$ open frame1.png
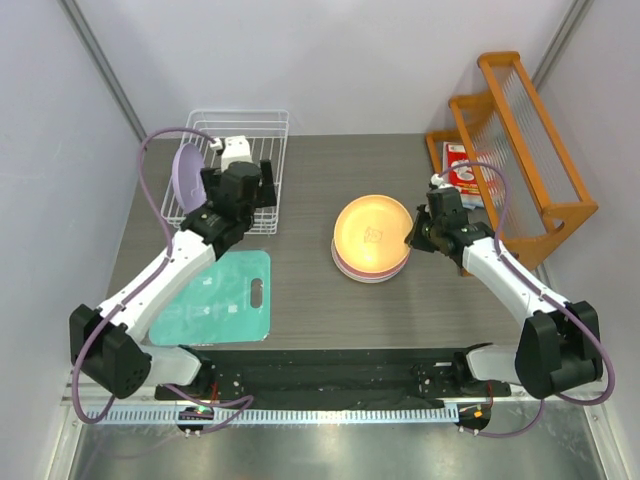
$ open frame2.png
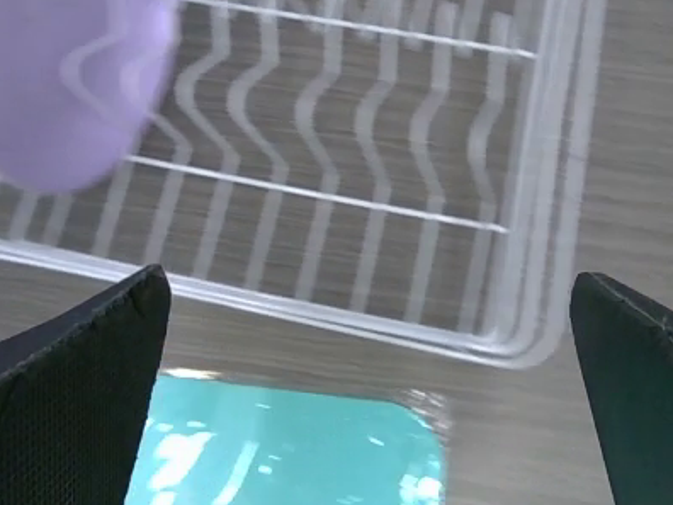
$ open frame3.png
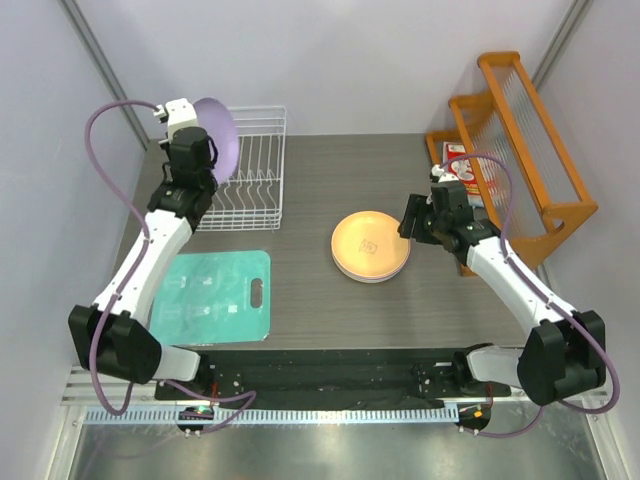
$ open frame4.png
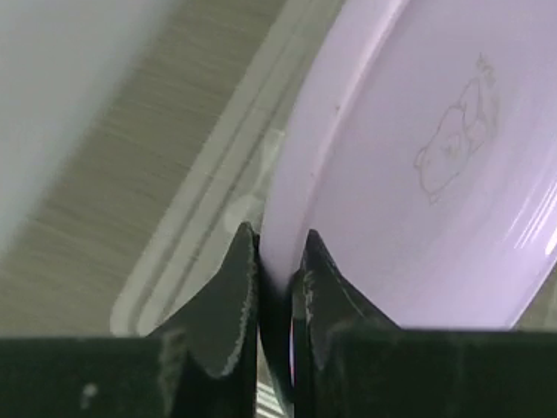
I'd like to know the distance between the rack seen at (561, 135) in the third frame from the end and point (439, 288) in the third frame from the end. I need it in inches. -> 4.7in
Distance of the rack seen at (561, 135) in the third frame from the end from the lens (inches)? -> 15.5in
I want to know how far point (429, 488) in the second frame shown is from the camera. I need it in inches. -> 14.2in
